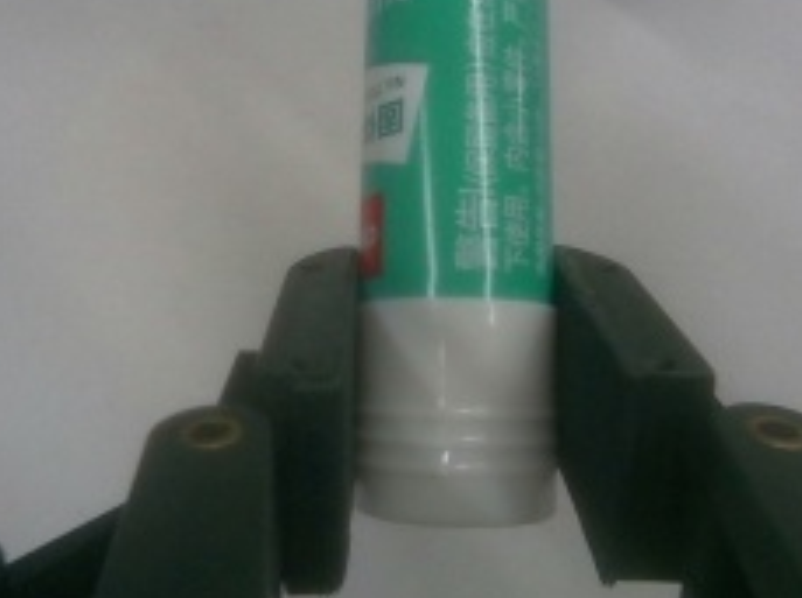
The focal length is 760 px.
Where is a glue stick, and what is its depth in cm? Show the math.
Pixel: (453, 201)
Endpoints: (362, 180), (548, 180)
Size in the image = 548 - 362 = 186 px
Actual size ~ 2.0 cm
Depth = focal length * actual size / size in the image = 760 * 2.0 / 186 = 8.2 cm
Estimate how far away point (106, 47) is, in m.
0.203
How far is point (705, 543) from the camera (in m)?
0.060
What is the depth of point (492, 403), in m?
0.074
